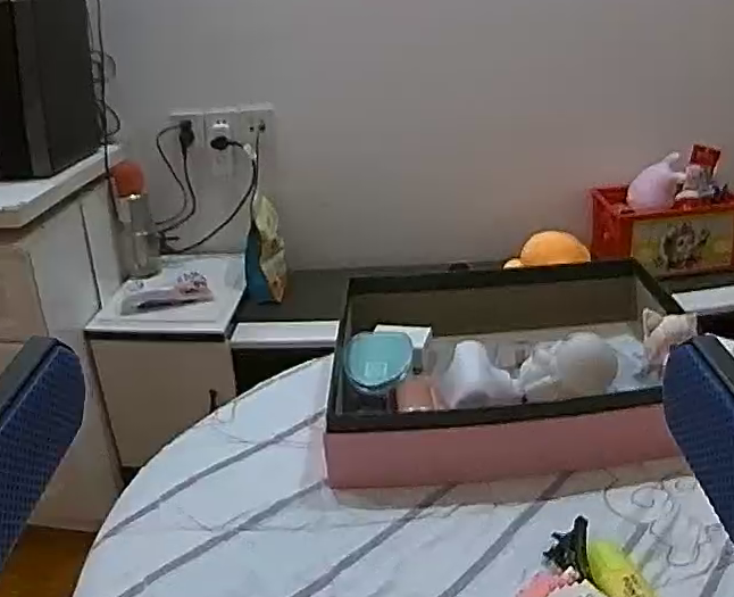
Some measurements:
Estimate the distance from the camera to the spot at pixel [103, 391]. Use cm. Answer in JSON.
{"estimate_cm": 138}
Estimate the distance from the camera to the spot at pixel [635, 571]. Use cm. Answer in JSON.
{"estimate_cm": 34}
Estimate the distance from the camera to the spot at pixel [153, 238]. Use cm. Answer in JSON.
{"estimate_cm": 156}
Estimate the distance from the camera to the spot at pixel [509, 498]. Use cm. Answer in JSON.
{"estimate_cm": 43}
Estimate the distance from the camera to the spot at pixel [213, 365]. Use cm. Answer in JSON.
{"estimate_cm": 134}
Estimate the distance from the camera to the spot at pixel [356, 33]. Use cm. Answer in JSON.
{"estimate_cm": 145}
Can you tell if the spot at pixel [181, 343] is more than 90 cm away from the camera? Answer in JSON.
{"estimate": true}
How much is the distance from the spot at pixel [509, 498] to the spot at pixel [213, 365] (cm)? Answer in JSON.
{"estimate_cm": 98}
